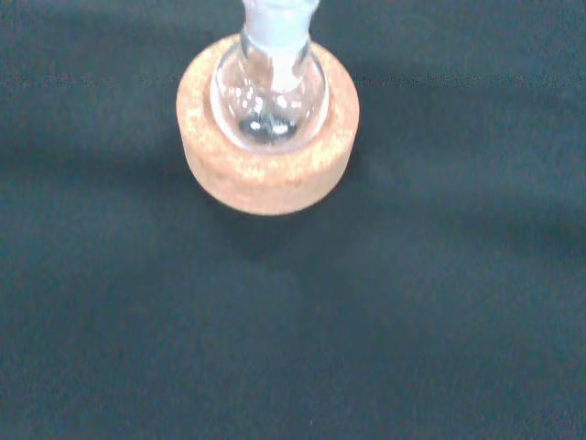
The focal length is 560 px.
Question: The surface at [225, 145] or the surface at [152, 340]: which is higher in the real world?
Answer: the surface at [225, 145]

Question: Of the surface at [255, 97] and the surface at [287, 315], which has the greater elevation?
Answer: the surface at [255, 97]

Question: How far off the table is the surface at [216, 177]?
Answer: 0.8 in

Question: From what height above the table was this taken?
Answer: 8.9 in

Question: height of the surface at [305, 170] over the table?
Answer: 1.2 in

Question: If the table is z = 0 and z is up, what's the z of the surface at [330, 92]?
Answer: 1.3 in

